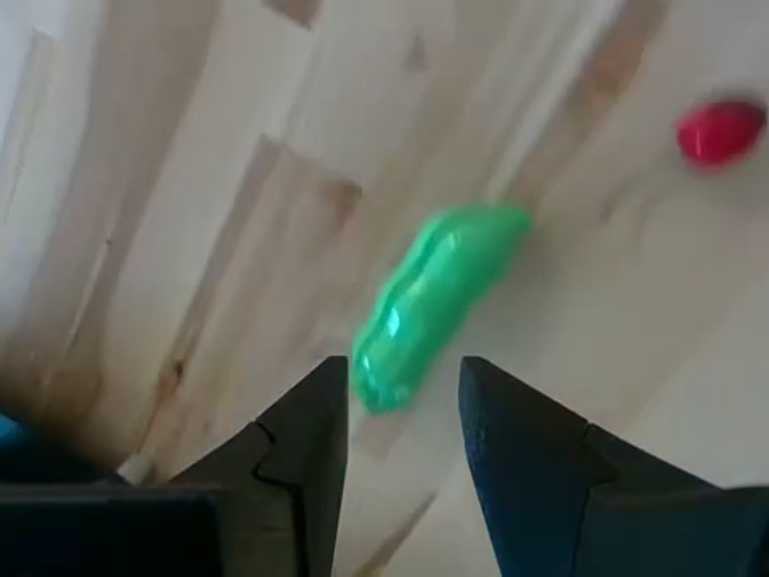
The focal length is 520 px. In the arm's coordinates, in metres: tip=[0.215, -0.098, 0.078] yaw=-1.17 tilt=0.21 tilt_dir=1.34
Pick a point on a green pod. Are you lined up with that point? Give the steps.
Green pod: pixel (460, 254)
Spot straight below the gripper: (430, 305)
Gap right in the image ≈ 0.010 m
Gap up in the image ≈ 0.018 m
Image right, in the arm's axes = (cos(yaw), sin(yaw)) = (cos(-1.17), sin(-1.17)) = (0.390, -0.921)
Image up, in the arm's axes = (-sin(yaw), cos(yaw)) = (0.921, 0.390)
Move = gap right × image right + gap up × image up = 0.010 × (0.390, -0.921) + 0.018 × (0.921, 0.390) = (0.020, -0.002) m
New position = tip + move = (0.215, -0.098) + (0.020, -0.002) = (0.235, -0.100) m
Length of the move = √(0.020² + (-0.002)²) = 0.02010 m
Lined up (within 0.02 m)? 0.02010 ≥ 0.02, so no
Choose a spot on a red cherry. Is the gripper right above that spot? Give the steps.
Red cherry: pixel (720, 129)
Spot straight below the gripper: (430, 305)
Gap right in the image ≈ 0.087 m
Gap up in the image ≈ 0.057 m
Image right, in the arm's axes = (cos(yaw), sin(yaw)) = (cos(-1.17), sin(-1.17)) = (0.390, -0.921)
Image up, in the arm's axes = (-sin(yaw), cos(yaw)) = (0.921, 0.390)
Move = gap right × image right + gap up × image up = 0.087 × (0.390, -0.921) + 0.057 × (0.921, 0.390) = (0.086, -0.058) m
New position = tip + move = (0.215, -0.098) + (0.086, -0.058) = (0.301, -0.156) m
Length of the move = √(0.086² + (-0.058)²) = 0.104 m
Lined up (within 0.02 m)? 0.104 ≥ 0.02, so no
